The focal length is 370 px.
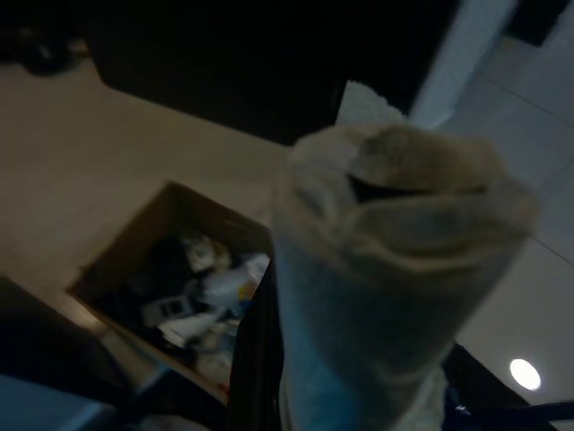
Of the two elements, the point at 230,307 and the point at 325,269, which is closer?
the point at 325,269

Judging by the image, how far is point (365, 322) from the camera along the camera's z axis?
0.277 feet

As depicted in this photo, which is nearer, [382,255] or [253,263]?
[382,255]

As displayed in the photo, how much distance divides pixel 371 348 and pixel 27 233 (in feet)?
3.25

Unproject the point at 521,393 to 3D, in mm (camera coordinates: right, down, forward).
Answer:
(470, 366, 732)

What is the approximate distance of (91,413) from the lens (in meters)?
0.56

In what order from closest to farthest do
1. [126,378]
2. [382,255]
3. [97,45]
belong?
[382,255], [126,378], [97,45]

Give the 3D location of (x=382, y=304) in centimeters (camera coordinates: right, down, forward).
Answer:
(2.1, 2.1, 8.2)

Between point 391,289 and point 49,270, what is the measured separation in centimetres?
92.4

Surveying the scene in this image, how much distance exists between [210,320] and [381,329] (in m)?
0.62

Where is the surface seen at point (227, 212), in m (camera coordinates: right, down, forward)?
(-0.121, -0.002, 0.716)

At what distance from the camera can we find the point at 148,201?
70.0 centimetres

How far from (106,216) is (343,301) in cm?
90.2

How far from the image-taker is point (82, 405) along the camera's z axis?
1.771ft

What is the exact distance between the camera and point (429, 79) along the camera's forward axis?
0.73 m

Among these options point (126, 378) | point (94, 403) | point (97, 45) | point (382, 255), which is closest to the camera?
point (382, 255)

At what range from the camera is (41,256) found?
825 mm

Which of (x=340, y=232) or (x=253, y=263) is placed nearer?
(x=340, y=232)

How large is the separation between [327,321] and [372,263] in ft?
0.06

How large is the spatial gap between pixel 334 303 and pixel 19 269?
957 mm

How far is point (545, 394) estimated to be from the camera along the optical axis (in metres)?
0.73

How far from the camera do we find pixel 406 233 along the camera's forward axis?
0.09 m

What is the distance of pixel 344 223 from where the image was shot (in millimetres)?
84
